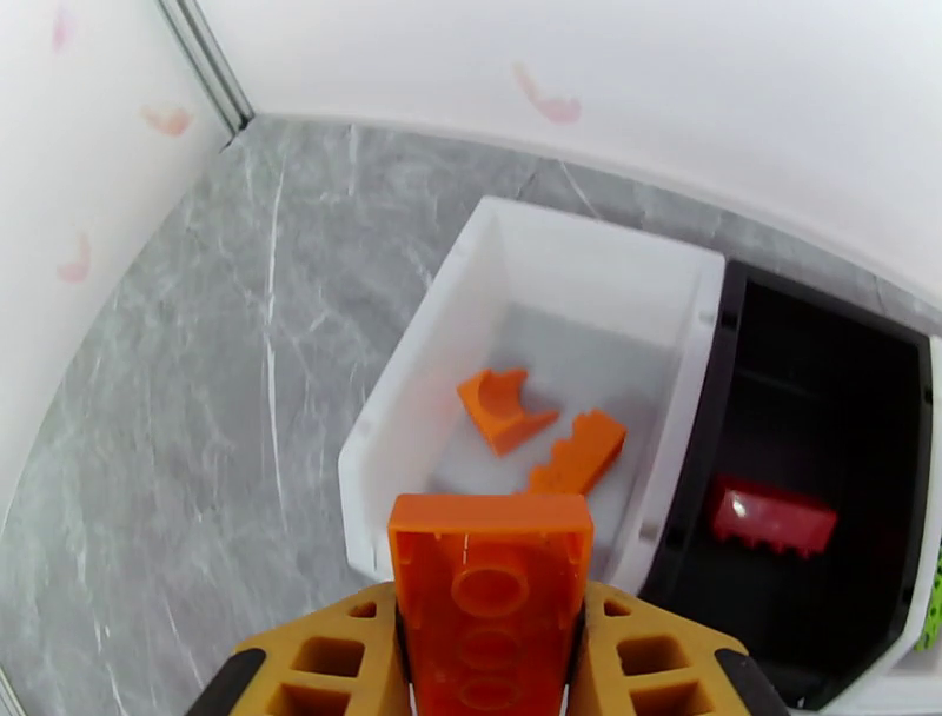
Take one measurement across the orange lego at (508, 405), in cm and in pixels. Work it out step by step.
Real size ≈ 4.1 cm
Edges: (484, 369), (529, 437)
Size in pixels = sqrt((529 - 484)^2 + (437 - 369)^2) = 82 px
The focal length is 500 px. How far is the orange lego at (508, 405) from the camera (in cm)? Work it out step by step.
Depth = focal length * real size / size in pixels = 500 * 4.1 / 82 = 25.0 cm
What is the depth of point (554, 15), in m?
0.268
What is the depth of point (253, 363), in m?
0.310
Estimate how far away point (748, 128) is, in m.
0.268
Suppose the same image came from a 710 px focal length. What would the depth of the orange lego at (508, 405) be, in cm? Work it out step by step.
Depth = focal length * real size / size in pixels = 710 * 4.1 / 82 = 35.5 cm
